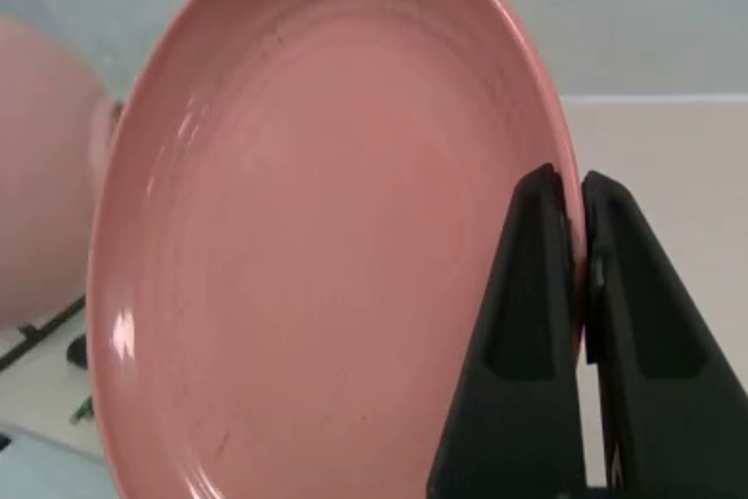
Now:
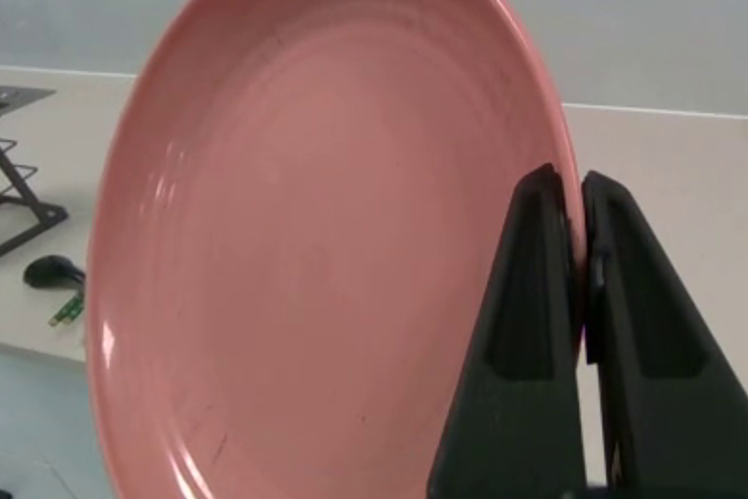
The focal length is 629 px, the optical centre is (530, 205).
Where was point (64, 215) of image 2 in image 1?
hidden
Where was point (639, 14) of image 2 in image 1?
out of view
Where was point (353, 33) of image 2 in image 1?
moved
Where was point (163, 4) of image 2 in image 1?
hidden
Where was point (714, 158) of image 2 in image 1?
out of view
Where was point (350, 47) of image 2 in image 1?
moved
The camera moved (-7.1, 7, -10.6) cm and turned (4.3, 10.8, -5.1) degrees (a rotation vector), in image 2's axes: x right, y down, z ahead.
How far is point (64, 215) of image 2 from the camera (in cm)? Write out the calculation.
Match in image 1: hidden, so can't triangulate
Estimated depth: about 70.0 cm
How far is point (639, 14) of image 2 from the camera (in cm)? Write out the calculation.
Match in image 1: out of view, so can't triangulate
Estimated depth: about 77.5 cm
